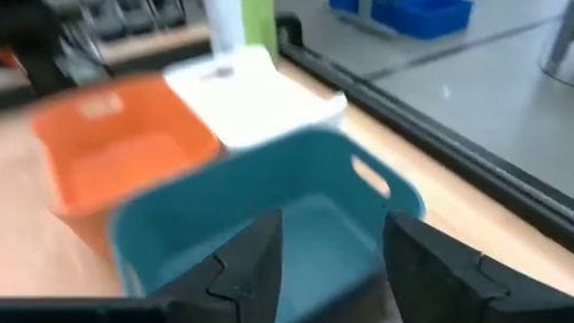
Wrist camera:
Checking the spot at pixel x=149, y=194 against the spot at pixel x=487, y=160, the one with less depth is the spot at pixel x=149, y=194.
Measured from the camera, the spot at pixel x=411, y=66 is 2.460 meters away.
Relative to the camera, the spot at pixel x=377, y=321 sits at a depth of 0.273 meters.
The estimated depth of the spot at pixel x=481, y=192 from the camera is 0.377 meters.
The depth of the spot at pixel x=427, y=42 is 2.745 meters.
